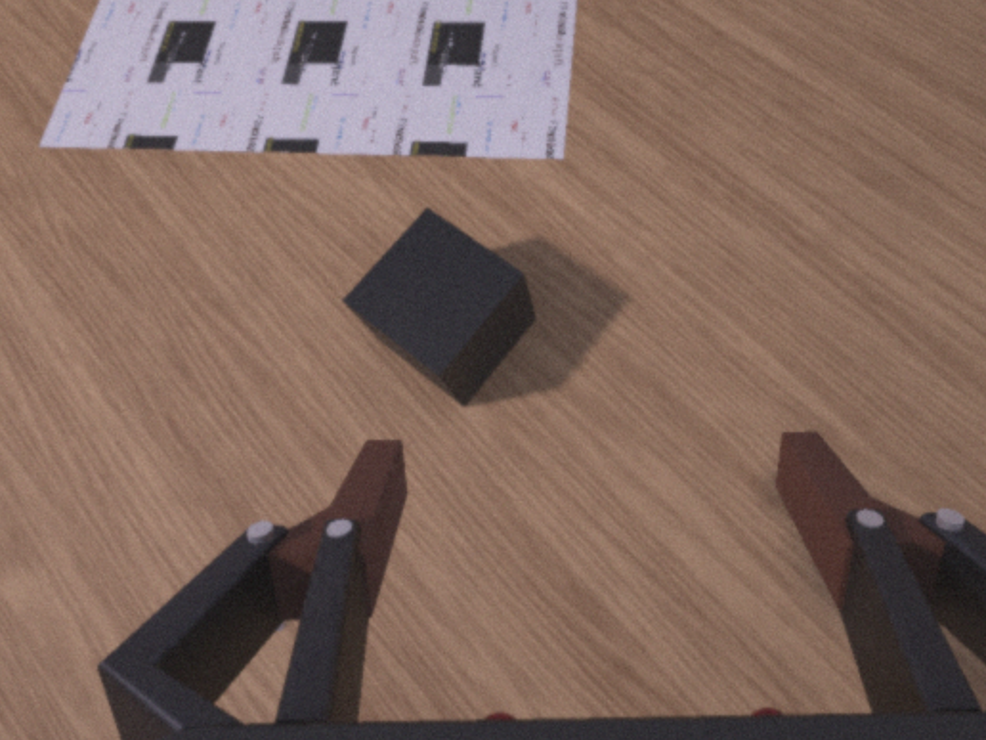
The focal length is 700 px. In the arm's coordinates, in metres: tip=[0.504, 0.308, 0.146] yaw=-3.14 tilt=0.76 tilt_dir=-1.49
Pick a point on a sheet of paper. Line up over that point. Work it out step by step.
Sheet of paper: pixel (337, 20)
Going straight down, the gripper lands at: (598, 515)
Error right in the picture ≈ -0.140 m
Error up in the picture ≈ 0.282 m
Picture right, in the arm's axes = (cos(yaw), sin(yaw)) = (cos(-3.14), sin(-3.14)) = (-1.000, -0.002)
Picture up, in the arm's axes = (-sin(yaw), cos(yaw)) = (0.002, -1.000)
Move = error right × picture right + error up × picture up = -0.140 × (-1.000, -0.002) + 0.282 × (0.002, -1.000) = (0.141, -0.282) m
New position = tip + move = (0.504, 0.308) + (0.141, -0.282) = (0.645, 0.026) m
Length of the move = √(0.141² + (-0.282)²) = 0.315 m
Lined up before the move (within 0.02 m)? 0.315 ≥ 0.02, so no
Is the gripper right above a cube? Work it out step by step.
Cube: pixel (444, 304)
Going straight down, the gripper lands at: (598, 515)
Error right in the picture ≈ -0.057 m
Error up in the picture ≈ 0.077 m
Picture right, in the arm's axes = (cos(yaw), sin(yaw)) = (cos(-3.14), sin(-3.14)) = (-1.000, -0.002)
Picture up, in the arm's axes = (-sin(yaw), cos(yaw)) = (0.002, -1.000)
Move = error right × picture right + error up × picture up = -0.057 × (-1.000, -0.002) + 0.077 × (0.002, -1.000) = (0.057, -0.077) m
New position = tip + move = (0.504, 0.308) + (0.057, -0.077) = (0.561, 0.231) m
Length of the move = √(0.057² + (-0.077)²) = 0.096 m
Lined up (within 0.02 m)? 0.096 ≥ 0.02, so no
